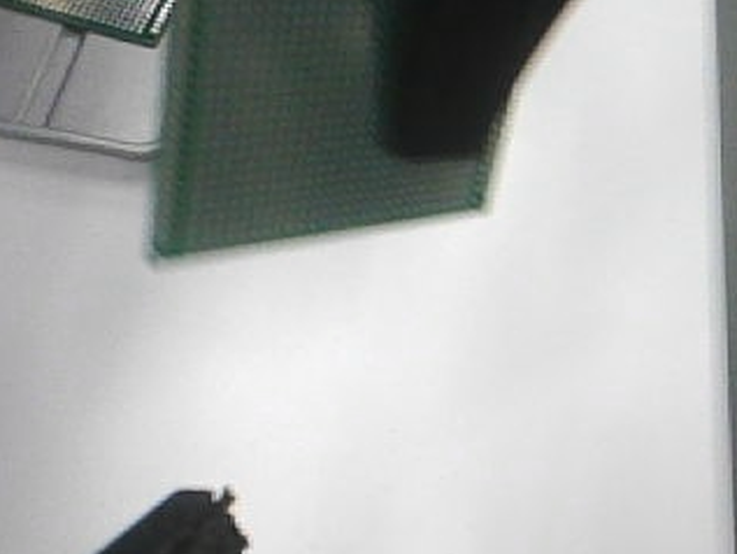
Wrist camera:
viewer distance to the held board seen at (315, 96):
21 cm
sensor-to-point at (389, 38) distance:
22 cm
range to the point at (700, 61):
43 cm
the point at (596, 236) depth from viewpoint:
38 cm
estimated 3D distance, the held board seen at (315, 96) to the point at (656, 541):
17 cm
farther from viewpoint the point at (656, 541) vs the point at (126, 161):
the point at (126, 161)
